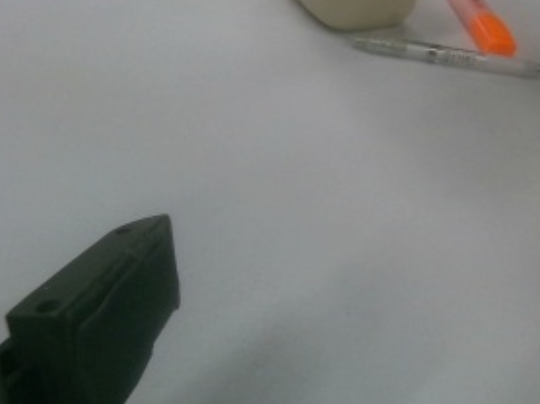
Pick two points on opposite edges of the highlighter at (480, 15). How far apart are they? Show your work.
True size ≈ 2.5 cm
Endpoints: (465, 26), (490, 9)
Size in the image = √((490 − 465)² + (26 − 9)²) = 30 px
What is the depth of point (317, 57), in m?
0.27
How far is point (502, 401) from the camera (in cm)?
14.6
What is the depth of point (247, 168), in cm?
19.4
